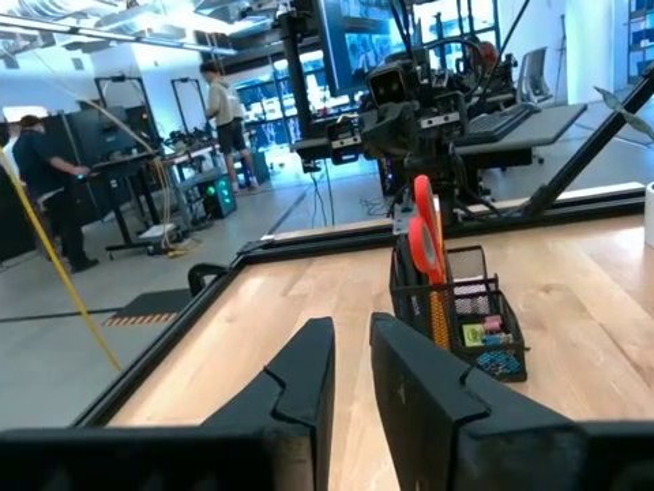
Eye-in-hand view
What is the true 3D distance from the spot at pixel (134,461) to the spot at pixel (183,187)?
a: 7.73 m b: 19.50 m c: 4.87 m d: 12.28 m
c: 4.87 m

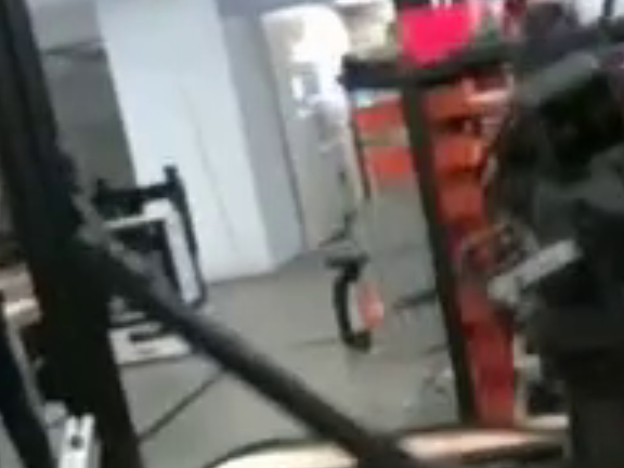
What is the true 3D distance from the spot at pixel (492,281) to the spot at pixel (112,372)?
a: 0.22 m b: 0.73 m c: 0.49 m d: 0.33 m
d: 0.33 m

